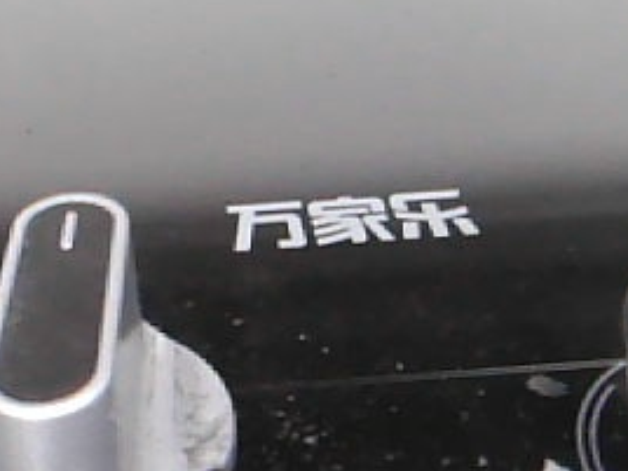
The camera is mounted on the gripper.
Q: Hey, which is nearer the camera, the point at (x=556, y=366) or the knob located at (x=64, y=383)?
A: knob located at (x=64, y=383)
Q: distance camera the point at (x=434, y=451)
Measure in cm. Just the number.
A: 17.9
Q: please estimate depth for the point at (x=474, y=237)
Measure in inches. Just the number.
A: 8.9
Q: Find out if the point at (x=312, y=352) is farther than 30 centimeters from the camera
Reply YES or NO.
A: NO
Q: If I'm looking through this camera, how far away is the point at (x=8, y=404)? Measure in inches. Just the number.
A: 4.9
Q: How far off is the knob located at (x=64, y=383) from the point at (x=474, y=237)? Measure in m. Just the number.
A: 0.116
